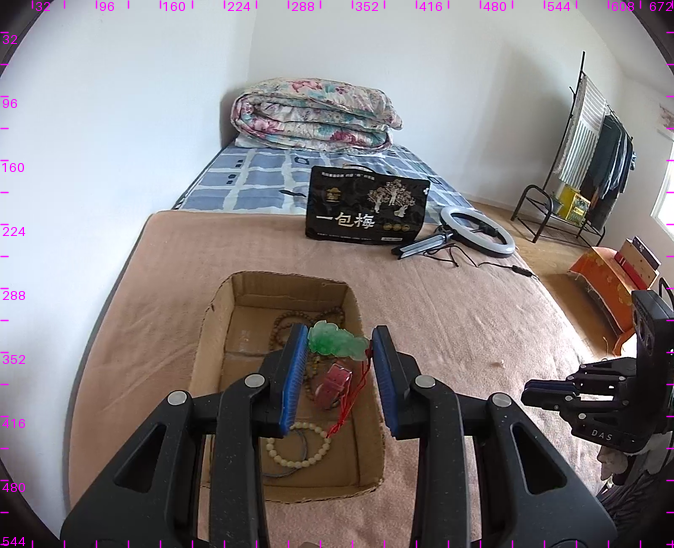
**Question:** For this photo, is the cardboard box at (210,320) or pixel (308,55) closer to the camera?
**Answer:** the cardboard box at (210,320)

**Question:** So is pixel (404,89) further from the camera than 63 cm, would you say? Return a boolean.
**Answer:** true

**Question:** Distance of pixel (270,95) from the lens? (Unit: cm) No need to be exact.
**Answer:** 84 cm

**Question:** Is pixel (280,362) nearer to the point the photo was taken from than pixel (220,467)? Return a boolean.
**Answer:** false

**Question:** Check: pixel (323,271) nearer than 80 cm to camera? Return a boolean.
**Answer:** true

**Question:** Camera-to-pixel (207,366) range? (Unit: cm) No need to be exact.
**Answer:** 24 cm

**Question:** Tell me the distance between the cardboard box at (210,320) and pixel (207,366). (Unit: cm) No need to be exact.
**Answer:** 5 cm

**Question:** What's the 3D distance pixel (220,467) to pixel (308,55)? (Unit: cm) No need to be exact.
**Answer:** 164 cm

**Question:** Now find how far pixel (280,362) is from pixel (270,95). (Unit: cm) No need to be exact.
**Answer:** 105 cm

